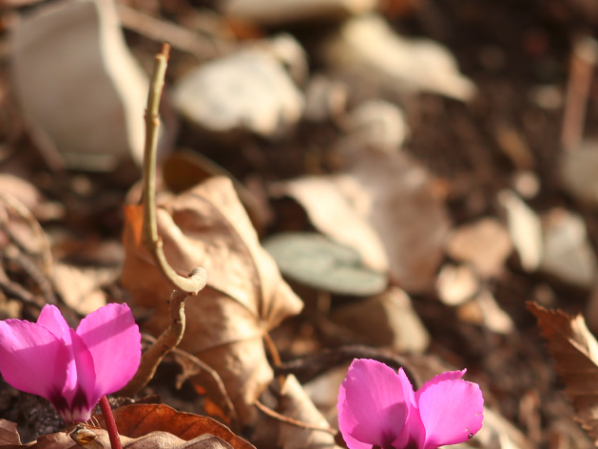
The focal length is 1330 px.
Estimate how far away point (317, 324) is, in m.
0.269
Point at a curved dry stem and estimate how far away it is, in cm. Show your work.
Location: (151, 185)
Opposite edges: (160, 48), (173, 285)
Span in pixels = √((173 - 160)² + (285 - 48)²) = 237 px
Real span ≈ 3.2 cm
Depth = focal length · real span / span in pixels = 1330 · 3.2 / 237 = 18.0 cm
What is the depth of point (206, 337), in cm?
21.5
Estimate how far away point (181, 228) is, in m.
0.226
